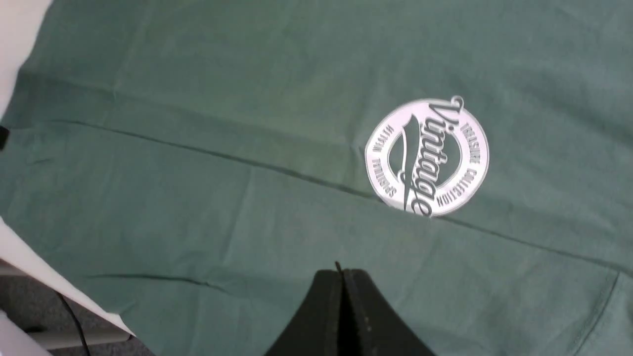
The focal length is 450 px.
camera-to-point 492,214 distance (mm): 281
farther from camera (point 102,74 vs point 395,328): point 102,74
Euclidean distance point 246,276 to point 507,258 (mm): 182
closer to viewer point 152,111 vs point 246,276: point 246,276
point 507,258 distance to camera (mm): 272
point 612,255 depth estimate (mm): 245
